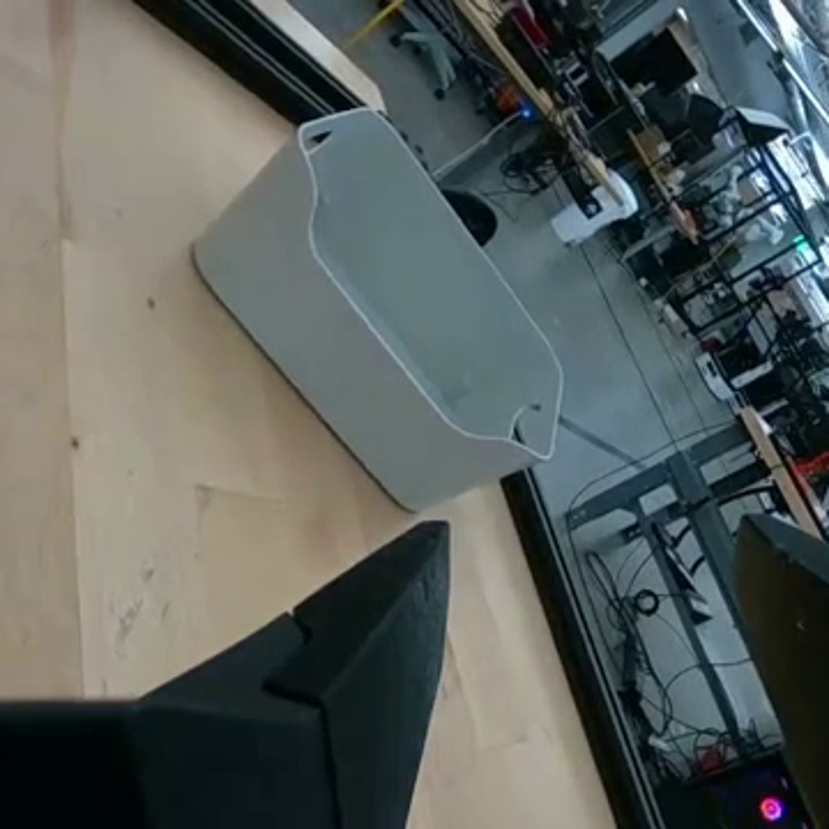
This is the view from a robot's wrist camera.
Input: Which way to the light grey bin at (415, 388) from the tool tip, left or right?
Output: Left.
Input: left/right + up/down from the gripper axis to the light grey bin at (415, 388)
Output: Left: 6.1 centimeters, then down: 5.4 centimeters.
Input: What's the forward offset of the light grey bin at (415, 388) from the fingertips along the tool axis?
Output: 23.8 centimeters.
